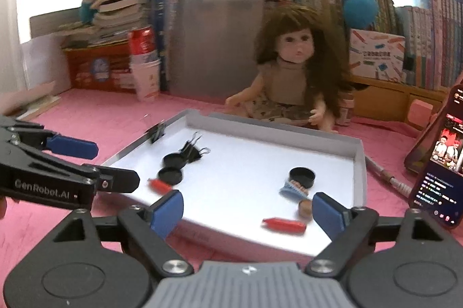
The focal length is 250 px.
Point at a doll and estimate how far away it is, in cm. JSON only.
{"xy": [299, 82], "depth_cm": 43.6}
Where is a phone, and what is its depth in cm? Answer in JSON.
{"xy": [443, 189], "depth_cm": 22.7}
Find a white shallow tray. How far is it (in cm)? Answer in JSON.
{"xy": [229, 190], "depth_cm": 29.8}
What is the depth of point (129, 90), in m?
0.64
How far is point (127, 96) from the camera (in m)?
0.61
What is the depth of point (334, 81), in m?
0.42
